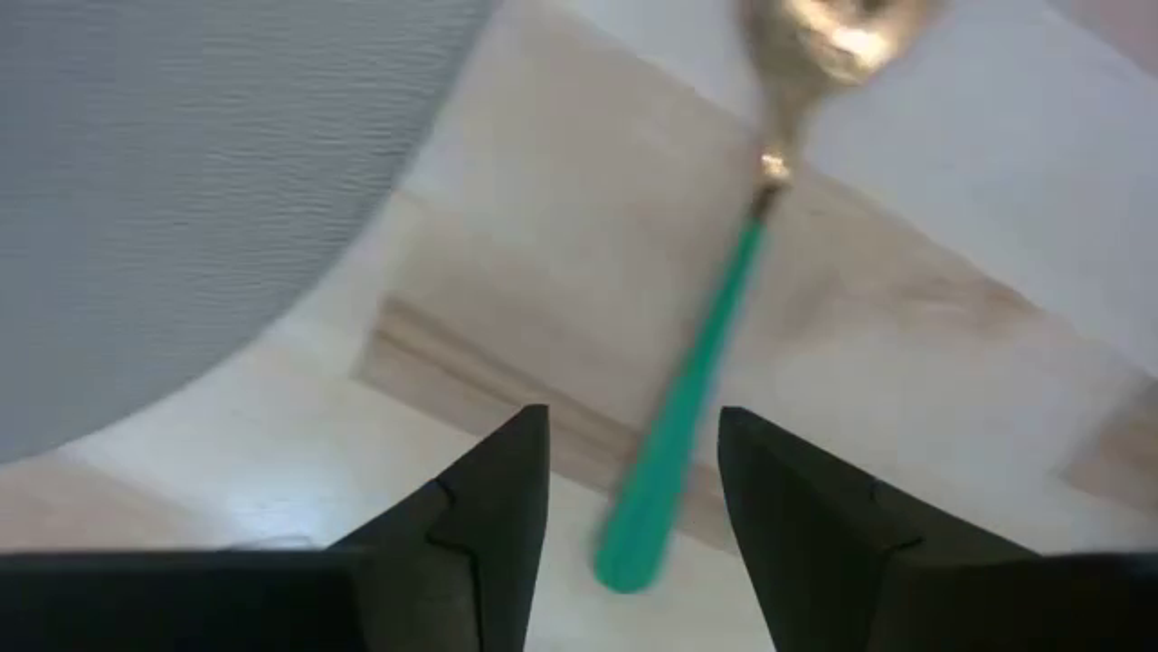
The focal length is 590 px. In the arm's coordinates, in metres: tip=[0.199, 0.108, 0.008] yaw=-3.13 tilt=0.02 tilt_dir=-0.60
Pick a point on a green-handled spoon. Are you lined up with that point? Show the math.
Green-handled spoon: at (697, 379)
Spot straight below the gripper: (631, 384)
Gap right in the picture: about 0.014 m
Gap up in the picture: about 0.002 m
Picture right, in the arm's axes = (cos(yaw), sin(yaw)) = (cos(-3.13), sin(-3.13)) = (-1.000, -0.012)
Picture up, in the arm's axes = (-sin(yaw), cos(yaw)) = (0.012, -1.000)
Move = gap right * picture right + gap up * picture up = 0.014 * (-1.000, -0.012) + 0.002 * (0.012, -1.000) = (-0.014, -0.002) m
Target = tip + move = (0.199, 0.108) + (-0.014, -0.002) = (0.185, 0.106) m
Distance to move = sqrt((-0.014)^2 + (-0.002)^2) = 0.014 m
Lined up (within 0.02 m)? 0.014 < 0.02, so yes
